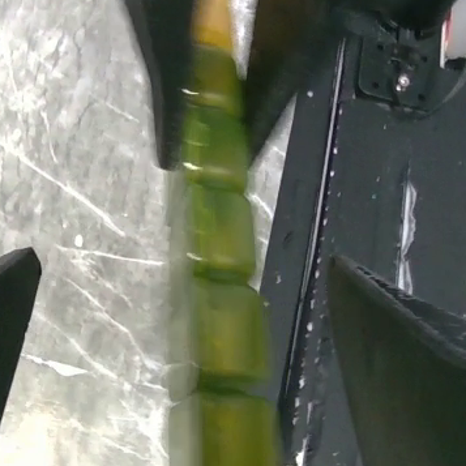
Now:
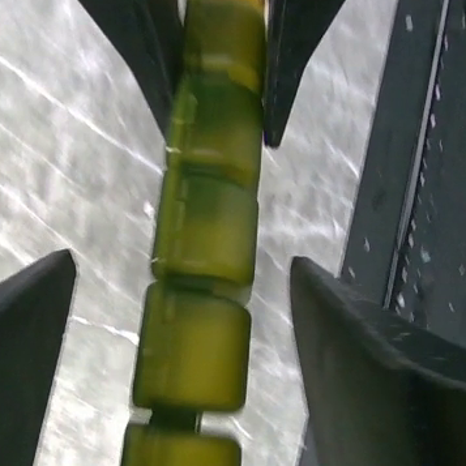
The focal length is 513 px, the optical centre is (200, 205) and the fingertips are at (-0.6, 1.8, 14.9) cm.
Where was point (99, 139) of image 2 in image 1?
[32, 172]
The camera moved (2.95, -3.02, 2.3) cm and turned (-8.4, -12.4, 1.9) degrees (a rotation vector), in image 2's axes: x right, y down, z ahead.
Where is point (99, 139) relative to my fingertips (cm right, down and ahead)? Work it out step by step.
Match in image 1: (32, 172)
Lens distortion: small
Without the rotation = (32, 172) rotated by (8.4, 12.4, -1.9) degrees = (144, 102)
Parallax in x = 144 - 99 = 45 px
Pixels from centre = 144 - 200 = -56 px
Depth = (focal length * move right - pixels from centre * move ahead) / parallax = (513 * 2.95 - (-56) * 2.3) / 45 = (1513.35 - (-128.8)) / 45 = 1642.15 / 45 = 36.5 cm
Right of the camera = (x - centre x) * depth / focal length = (99 - 200) * 36.5 / 513 = -7.2 cm
Down from the camera = (y - centre y) * depth / focal length = (139 - 205) * 36.5 / 513 = -4.7 cm
Offset = (right, down, depth) - fingertips = (-7.2, -4.7, 36.5) - (-0.6, 1.8, 14.9) = (-6.6, -6.5, 21.6) cm
Would closing now pinch that exact spot? no
